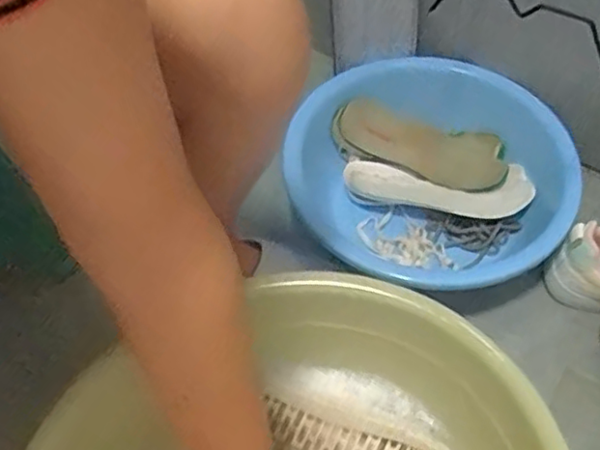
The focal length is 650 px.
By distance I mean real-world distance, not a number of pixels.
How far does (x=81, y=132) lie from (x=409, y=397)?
43.2 cm

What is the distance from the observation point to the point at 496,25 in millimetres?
979

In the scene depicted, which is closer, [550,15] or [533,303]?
[533,303]

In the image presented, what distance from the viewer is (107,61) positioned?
0.876ft

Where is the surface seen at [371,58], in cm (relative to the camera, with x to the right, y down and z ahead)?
(9.2, -20.7, 80.6)

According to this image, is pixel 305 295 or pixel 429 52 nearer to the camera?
pixel 305 295

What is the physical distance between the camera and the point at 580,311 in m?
0.69

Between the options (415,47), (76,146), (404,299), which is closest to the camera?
(76,146)

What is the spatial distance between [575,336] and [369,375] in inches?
9.84

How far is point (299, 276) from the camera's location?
1.868 ft

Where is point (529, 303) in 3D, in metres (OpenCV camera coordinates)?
(0.267, 0.091, 0.720)

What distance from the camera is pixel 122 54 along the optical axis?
0.27 m

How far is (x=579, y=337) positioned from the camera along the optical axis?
2.266 ft

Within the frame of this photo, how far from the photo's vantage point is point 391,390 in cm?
61.8

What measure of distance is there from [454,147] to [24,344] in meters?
0.55

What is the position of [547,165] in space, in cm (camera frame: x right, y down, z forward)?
(30.1, -7.2, 75.3)

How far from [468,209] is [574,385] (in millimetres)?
237

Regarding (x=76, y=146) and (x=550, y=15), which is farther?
(x=550, y=15)

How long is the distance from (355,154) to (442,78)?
0.495 ft

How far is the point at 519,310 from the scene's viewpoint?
72.8cm

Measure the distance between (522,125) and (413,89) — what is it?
0.487ft

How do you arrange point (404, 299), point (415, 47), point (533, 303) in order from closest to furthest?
point (404, 299) < point (533, 303) < point (415, 47)

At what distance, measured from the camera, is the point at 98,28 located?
253mm
